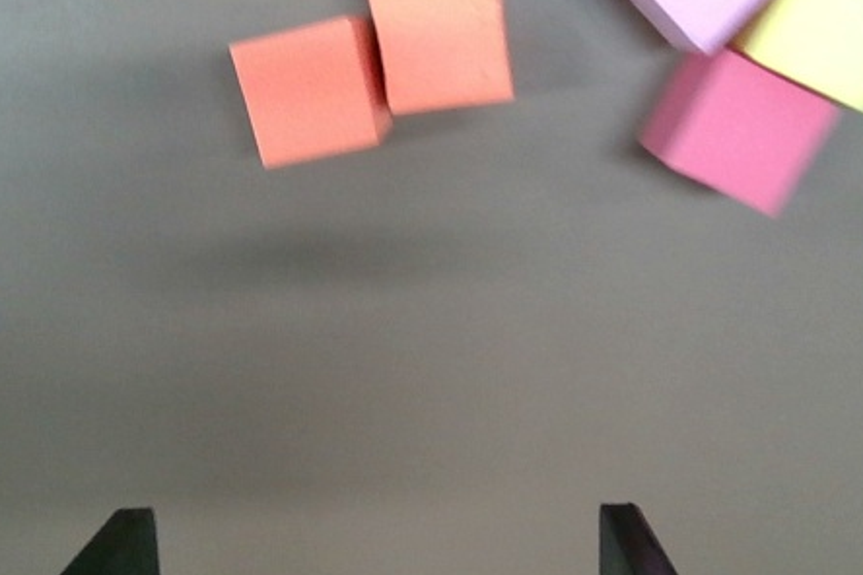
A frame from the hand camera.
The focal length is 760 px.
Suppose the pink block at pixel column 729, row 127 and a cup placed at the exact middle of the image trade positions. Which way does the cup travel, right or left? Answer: Right
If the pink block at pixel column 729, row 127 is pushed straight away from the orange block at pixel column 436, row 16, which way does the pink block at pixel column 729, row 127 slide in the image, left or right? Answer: Right
